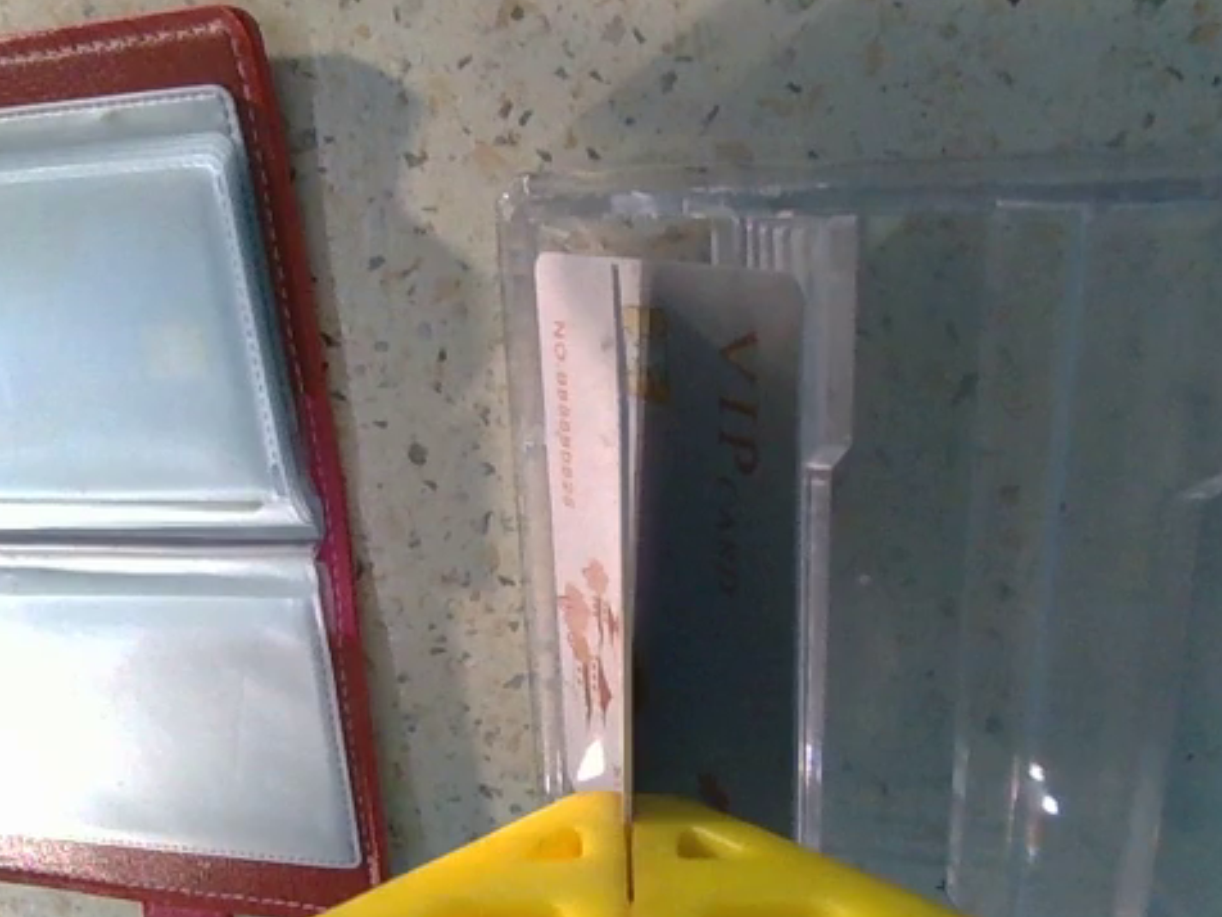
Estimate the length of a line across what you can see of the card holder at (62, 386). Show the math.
Physical size ≈ 15.5 cm
Edges: (13, 37), (132, 894)
Size in the image = √((132 − 13)² + (894 − 37)²) = 865 px
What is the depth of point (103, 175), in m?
0.148
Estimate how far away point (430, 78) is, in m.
0.145
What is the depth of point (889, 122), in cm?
13.2
